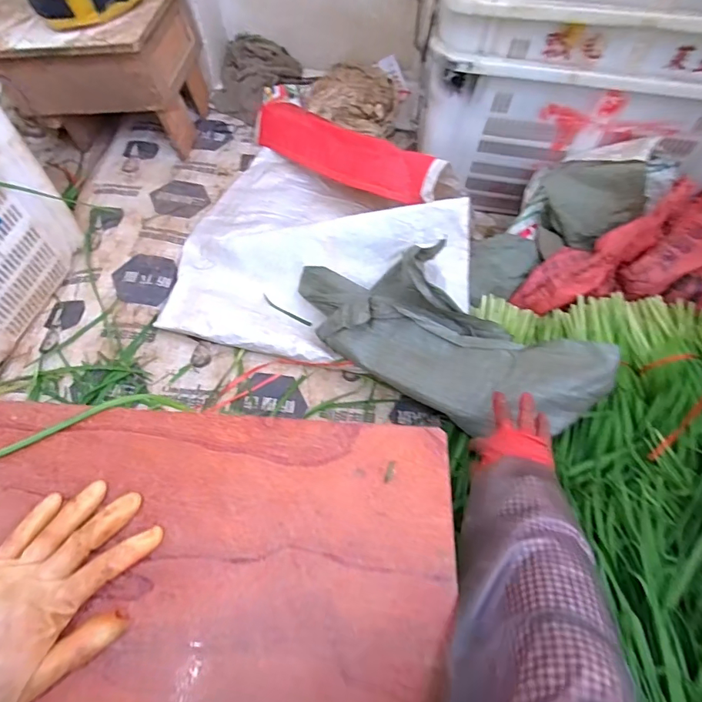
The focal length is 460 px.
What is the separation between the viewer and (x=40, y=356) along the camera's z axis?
0.837 metres

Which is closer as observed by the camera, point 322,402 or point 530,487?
point 530,487

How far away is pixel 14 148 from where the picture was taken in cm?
77.3

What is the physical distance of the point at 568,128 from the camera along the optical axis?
0.880 m

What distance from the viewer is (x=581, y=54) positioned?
770 millimetres

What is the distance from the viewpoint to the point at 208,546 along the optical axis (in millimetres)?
386

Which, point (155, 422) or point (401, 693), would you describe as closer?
point (401, 693)

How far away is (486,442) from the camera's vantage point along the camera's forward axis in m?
0.579

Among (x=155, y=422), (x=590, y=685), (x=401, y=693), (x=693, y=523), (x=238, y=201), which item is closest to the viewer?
(x=590, y=685)

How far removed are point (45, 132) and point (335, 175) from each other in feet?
2.435

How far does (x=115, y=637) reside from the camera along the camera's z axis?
1.126ft

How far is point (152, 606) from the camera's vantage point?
362 millimetres

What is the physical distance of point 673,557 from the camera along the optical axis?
22.42 inches

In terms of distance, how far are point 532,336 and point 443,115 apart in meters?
0.468

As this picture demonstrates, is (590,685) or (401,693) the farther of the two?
(401,693)

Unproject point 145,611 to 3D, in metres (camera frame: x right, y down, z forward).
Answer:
(-0.162, 0.205, 0.359)

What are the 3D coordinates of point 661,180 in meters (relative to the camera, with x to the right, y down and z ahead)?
(0.633, -0.347, 0.928)

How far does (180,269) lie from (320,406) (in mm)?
418

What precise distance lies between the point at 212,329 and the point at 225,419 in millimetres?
445

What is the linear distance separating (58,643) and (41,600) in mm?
34

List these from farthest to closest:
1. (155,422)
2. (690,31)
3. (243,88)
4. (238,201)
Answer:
(243,88) > (238,201) > (690,31) > (155,422)

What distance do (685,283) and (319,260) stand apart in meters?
0.725

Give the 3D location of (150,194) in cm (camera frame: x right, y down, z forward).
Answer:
(-46.4, -36.2, 105.4)
